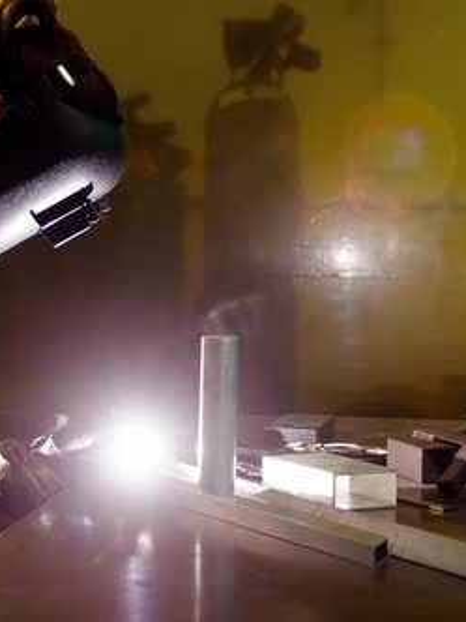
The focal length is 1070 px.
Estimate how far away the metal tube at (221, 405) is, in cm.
139.9
